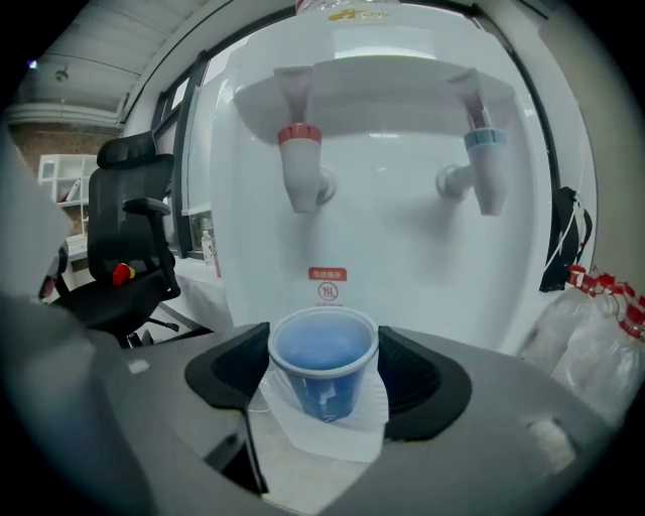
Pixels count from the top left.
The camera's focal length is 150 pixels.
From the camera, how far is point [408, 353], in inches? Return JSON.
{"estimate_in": 2.4}
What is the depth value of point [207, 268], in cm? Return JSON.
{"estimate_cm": 76.8}
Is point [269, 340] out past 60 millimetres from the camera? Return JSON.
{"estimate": true}
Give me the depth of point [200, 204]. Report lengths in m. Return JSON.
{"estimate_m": 0.947}
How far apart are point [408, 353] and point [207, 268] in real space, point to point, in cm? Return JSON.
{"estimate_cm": 101.1}
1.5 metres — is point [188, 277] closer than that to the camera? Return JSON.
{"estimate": true}
